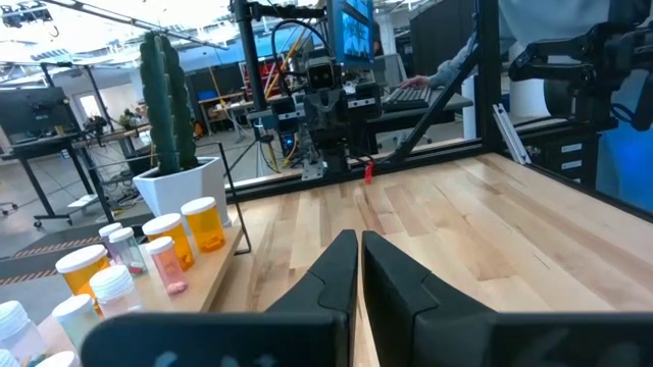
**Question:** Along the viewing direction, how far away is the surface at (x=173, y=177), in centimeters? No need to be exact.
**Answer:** It's roughly 62 centimeters from the lens.

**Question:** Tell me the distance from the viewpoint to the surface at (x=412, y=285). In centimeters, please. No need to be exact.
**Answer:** The depth is 7 centimeters.

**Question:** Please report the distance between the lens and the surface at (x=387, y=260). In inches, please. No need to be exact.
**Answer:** 3 inches from the camera.

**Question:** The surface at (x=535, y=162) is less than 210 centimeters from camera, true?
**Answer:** yes

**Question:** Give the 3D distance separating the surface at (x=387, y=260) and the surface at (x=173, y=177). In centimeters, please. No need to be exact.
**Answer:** approx 62 centimeters

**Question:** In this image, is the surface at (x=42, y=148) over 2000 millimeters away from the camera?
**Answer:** yes

